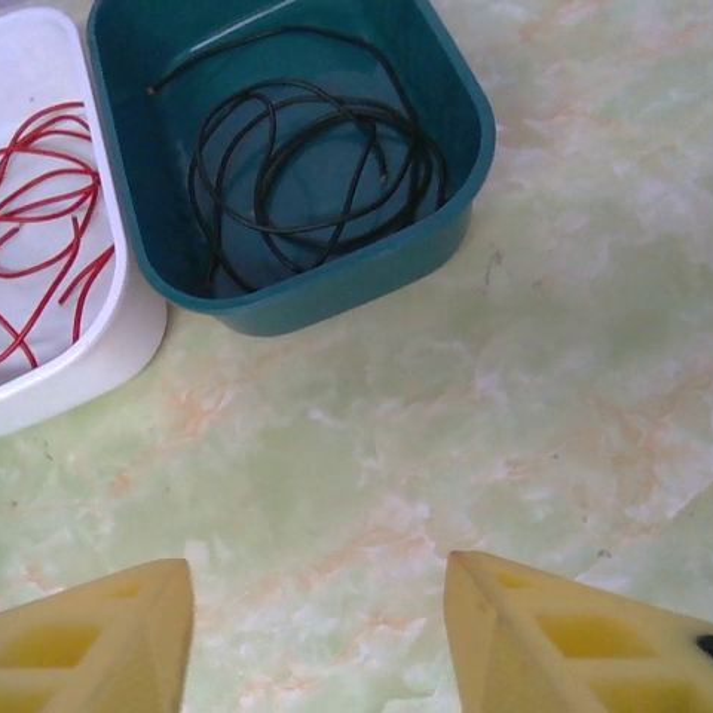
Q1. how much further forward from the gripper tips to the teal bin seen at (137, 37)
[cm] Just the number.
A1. 32.6

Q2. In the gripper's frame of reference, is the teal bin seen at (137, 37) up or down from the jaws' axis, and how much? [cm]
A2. up by 10.2

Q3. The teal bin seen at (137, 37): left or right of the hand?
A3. left

